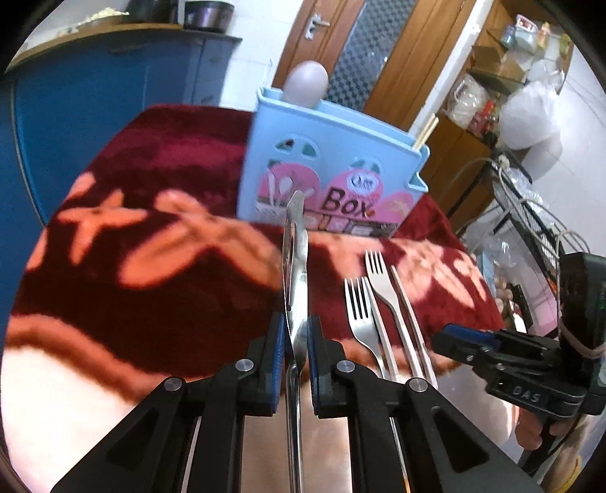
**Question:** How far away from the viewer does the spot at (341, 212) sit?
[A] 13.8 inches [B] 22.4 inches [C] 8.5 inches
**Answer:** [C] 8.5 inches

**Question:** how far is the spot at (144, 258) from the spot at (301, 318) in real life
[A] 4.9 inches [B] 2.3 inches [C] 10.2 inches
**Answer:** [A] 4.9 inches

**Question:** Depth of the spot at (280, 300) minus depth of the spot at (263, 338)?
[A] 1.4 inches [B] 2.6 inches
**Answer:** [B] 2.6 inches

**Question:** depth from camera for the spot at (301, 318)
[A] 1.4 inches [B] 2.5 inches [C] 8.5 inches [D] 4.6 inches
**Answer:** [D] 4.6 inches

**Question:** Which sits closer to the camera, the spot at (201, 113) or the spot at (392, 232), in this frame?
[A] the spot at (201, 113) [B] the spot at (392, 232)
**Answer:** [B] the spot at (392, 232)

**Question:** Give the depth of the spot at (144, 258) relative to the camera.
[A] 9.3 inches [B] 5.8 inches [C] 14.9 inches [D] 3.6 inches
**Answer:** [B] 5.8 inches

